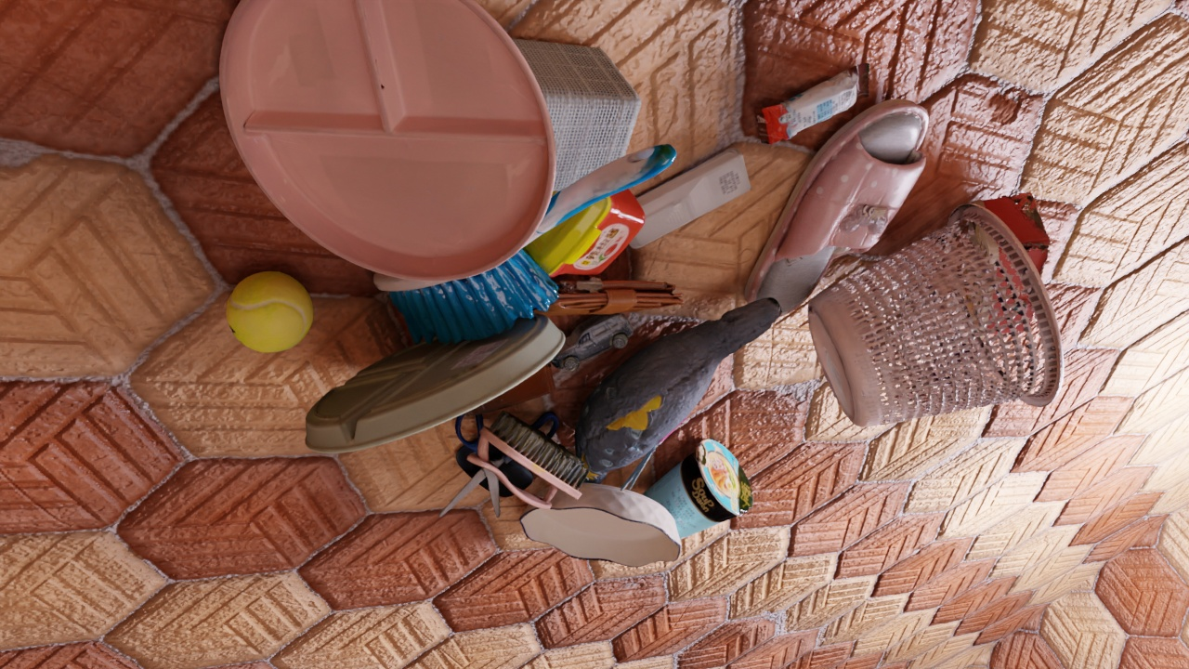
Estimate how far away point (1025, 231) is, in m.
0.930
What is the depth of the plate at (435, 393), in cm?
71.2
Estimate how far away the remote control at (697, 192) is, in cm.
77.6
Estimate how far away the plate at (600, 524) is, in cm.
106.4
